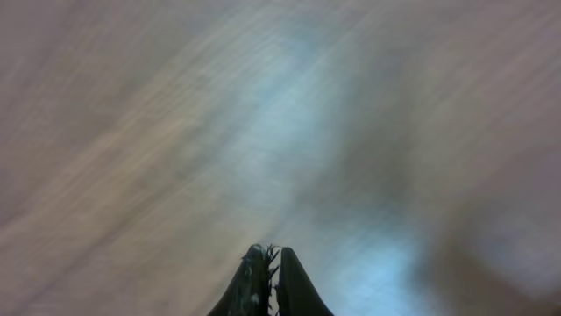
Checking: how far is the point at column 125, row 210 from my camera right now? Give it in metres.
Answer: 0.274 m or so.
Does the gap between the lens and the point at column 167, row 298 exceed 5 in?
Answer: yep
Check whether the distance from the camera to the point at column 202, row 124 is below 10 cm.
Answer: nope
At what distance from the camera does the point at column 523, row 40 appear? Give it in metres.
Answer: The point at column 523, row 40 sits about 0.217 m away.
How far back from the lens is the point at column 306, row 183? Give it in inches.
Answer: Somewhere near 9.8 in.
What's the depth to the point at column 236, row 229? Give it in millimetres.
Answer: Close to 260 mm.
